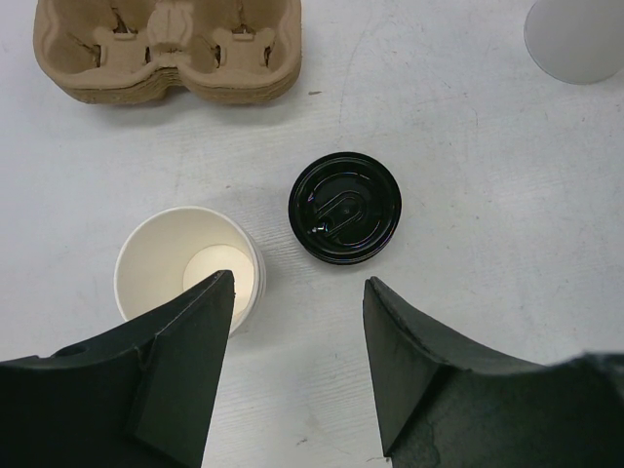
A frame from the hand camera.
[request] Would the lidless tan paper cup at <187, 243> be left of centre in a horizontally flipped copy of this image?
[reply] no
[request] If you numbered the black lid at <345, 199> and the lidless tan paper cup at <187, 243> from right to left, which would get number 1: the black lid at <345, 199> or the lidless tan paper cup at <187, 243>?
[reply] the black lid
[request] Suppose a calibration error shifted a marker from the brown cup carrier at <109, 51> to the black lid at <345, 199>. In which direction is the shift, left or right?
[reply] right
[request] To tow the brown cup carrier at <109, 51> closer to the centre of the photo, which side of it should the rope be tied to, left or right?
[reply] right
